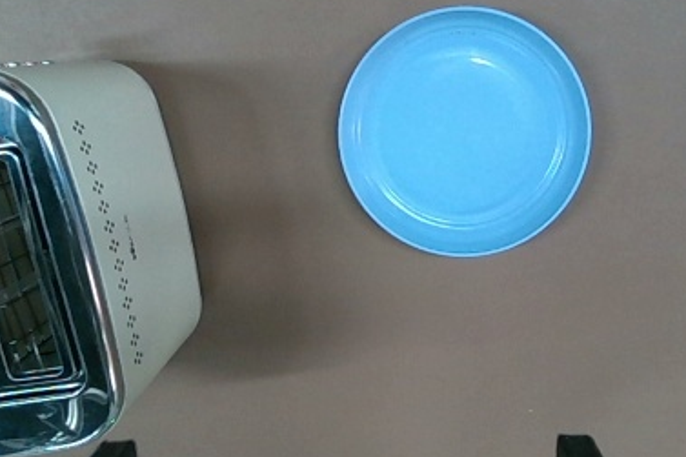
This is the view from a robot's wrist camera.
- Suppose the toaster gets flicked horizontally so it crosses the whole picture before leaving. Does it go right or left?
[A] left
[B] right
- B
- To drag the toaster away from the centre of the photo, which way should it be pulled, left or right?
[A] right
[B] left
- B
